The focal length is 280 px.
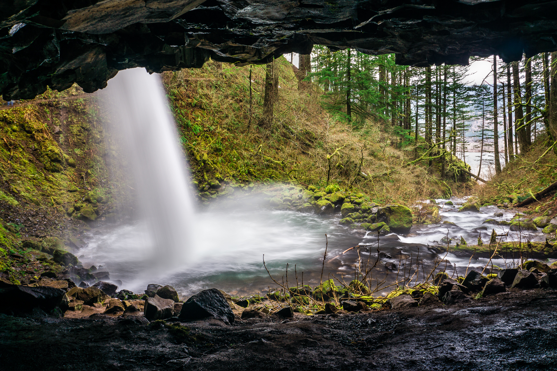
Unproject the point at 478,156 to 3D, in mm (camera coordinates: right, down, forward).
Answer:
(19836, -2828, 28094)

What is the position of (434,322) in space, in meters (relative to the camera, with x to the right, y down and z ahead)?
(1.55, 1.37, 2.82)

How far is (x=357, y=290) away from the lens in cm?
464

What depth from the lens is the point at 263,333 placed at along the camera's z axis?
2916 millimetres

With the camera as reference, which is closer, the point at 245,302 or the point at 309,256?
the point at 245,302

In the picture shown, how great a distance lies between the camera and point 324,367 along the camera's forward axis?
2203mm

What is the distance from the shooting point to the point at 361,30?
10.9 feet

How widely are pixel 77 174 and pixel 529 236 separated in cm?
1467

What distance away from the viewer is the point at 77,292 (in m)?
4.30

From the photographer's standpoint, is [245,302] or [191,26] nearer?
[191,26]

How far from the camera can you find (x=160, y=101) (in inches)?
540

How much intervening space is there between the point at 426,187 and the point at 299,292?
49.6 feet

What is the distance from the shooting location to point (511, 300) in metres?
3.05

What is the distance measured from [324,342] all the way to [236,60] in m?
3.62

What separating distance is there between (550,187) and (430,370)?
12768 mm

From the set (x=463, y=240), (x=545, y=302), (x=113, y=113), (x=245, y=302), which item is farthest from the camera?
(x=113, y=113)

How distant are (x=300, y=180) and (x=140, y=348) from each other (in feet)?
42.5

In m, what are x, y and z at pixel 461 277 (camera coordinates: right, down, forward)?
(2.92, 1.46, 4.52)

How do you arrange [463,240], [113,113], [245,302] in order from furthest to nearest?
[113,113]
[463,240]
[245,302]

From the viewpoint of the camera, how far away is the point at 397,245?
356 inches

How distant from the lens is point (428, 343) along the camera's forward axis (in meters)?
2.42

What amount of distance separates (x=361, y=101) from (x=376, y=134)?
3991 millimetres

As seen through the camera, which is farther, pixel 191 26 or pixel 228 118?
pixel 228 118
